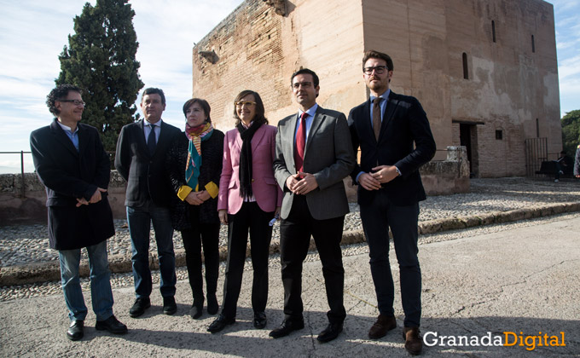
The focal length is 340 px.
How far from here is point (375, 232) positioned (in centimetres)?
254

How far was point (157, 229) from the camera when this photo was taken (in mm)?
3188

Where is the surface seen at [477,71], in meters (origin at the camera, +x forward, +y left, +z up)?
(14.64, -7.98, 4.60)

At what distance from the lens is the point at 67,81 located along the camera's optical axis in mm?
13883

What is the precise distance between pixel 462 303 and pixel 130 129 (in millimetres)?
3389

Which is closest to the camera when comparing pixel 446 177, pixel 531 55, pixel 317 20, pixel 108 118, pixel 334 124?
pixel 334 124

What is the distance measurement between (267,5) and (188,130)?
13.3 meters

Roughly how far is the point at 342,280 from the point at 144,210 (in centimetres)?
190

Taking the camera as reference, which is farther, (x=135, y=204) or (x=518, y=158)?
(x=518, y=158)

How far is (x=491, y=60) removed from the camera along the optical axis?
15.3m

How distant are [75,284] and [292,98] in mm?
11660

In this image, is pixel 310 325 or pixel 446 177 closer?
pixel 310 325

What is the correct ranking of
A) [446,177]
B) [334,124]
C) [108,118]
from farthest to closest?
[108,118]
[446,177]
[334,124]

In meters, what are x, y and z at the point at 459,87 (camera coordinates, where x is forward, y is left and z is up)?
(13.80, -6.80, 3.68)

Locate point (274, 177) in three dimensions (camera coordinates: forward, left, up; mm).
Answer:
(2881, 132, 11)

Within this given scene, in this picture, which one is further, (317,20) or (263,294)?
(317,20)

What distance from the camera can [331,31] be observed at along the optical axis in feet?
37.1

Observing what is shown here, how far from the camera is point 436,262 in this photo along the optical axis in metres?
4.12

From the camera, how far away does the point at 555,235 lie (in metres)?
5.38

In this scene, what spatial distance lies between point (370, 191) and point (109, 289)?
2287mm

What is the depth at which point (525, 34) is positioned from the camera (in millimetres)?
16938

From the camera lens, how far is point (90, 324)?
2.83m

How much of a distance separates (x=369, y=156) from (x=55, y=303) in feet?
10.4
